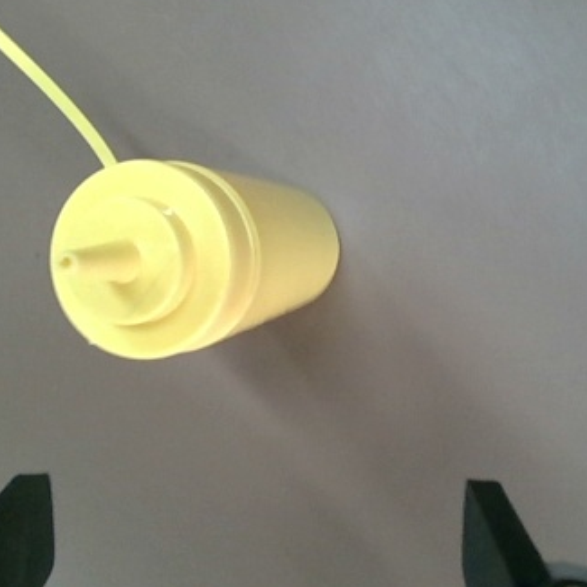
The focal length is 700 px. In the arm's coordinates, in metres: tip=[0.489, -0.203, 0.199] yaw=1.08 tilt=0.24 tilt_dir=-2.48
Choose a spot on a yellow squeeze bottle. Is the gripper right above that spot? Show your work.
Yellow squeeze bottle: at (176, 255)
Where the gripper would land: (373, 348)
Gap right in the image ≈ -0.033 m
Gap up in the image ≈ 0.055 m
Image right, in the arm's axes = (cos(yaw), sin(yaw)) = (cos(1.08), sin(1.08)) = (0.471, 0.882)
Image up, in the arm's axes = (-sin(yaw), cos(yaw)) = (-0.882, 0.471)
Move = gap right × image right + gap up × image up = -0.033 × (0.471, 0.882) + 0.055 × (-0.882, 0.471) = (-0.064, -0.003) m
Goal = tip + move = (0.489, -0.203) + (-0.064, -0.003) = (0.425, -0.206) m
Length of the move = √((-0.064)² + (-0.003)²) = 0.064 m
Lined up (within 0.02 m)? 0.064 ≥ 0.02, so no
